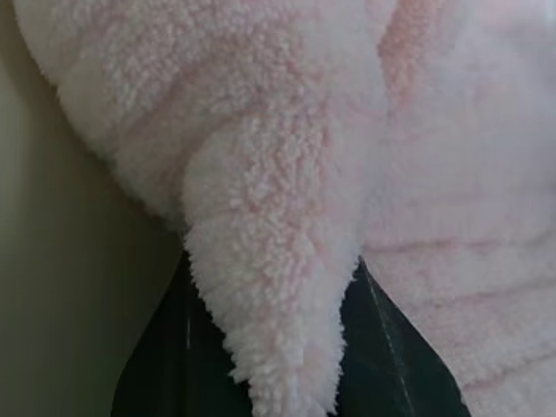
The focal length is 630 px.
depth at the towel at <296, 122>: 6.6 centimetres
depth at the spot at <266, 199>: 6.3 centimetres
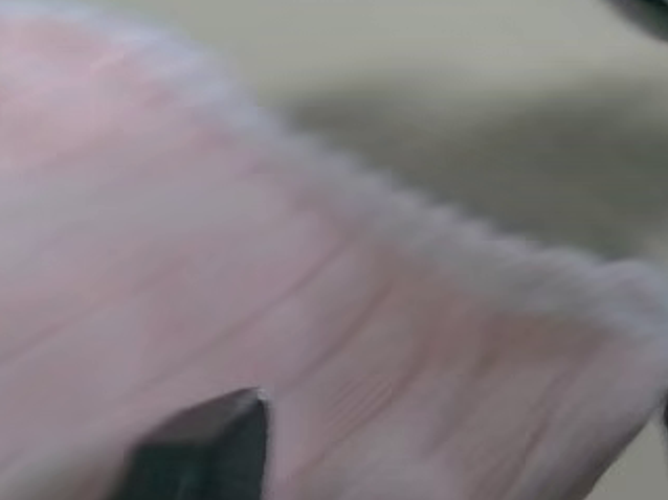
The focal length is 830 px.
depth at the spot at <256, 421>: 9.0 centimetres
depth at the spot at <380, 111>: 24.8 centimetres
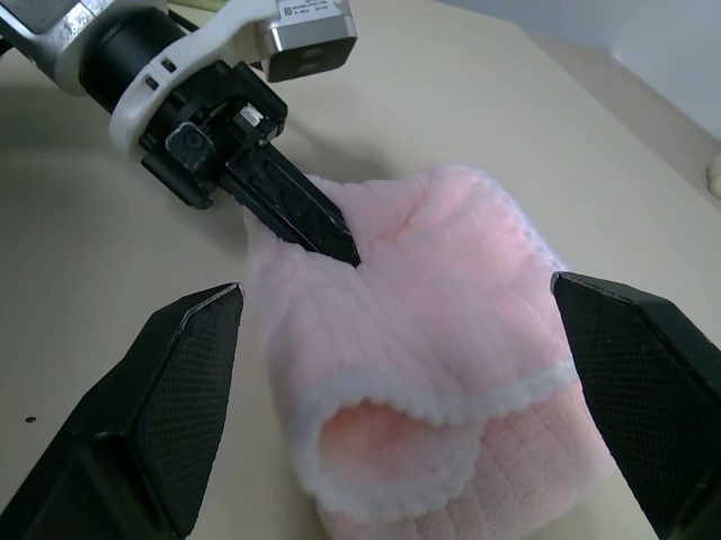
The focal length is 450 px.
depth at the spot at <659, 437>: 6.8 centimetres
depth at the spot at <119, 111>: 15.7 centimetres
